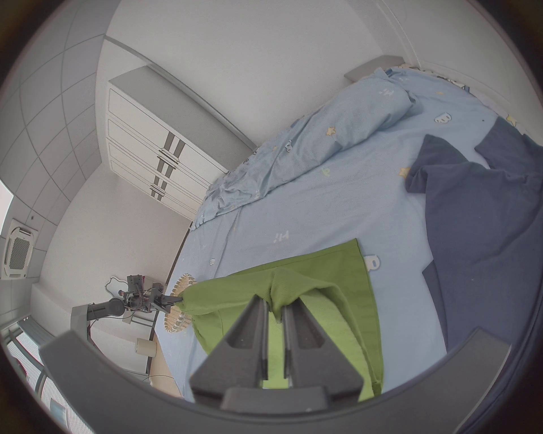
camera to the spot at pixel (184, 120) distance pls Answer: 1054 millimetres
Estimate, in the real 3D scene, the distance from the spot at pixel (312, 123) to the spot at pixel (333, 279). Answer: 542 millimetres
Which is closer: the spot at pixel (173, 280), the spot at pixel (206, 243)? Answer: The spot at pixel (206, 243)
What is the Euclidean distance between the spot at pixel (173, 280) and the spot at pixel (184, 120)? Answer: 1370 millimetres
what depth is the spot at pixel (333, 279) at Answer: 239 millimetres
How far off is the spot at pixel (281, 179) from whoever took this picture? Answer: 533 millimetres
